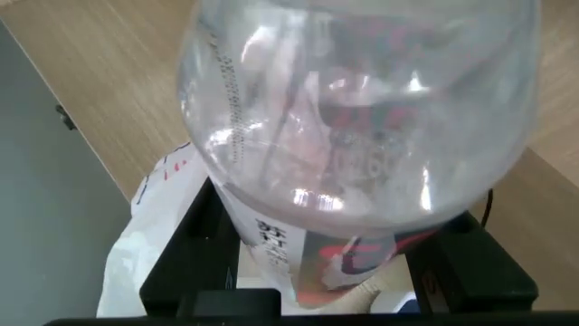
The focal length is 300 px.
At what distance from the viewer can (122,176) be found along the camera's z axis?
1.016 feet

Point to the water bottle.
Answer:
(362, 118)

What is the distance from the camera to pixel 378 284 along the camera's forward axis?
302 millimetres

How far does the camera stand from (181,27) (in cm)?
40.7
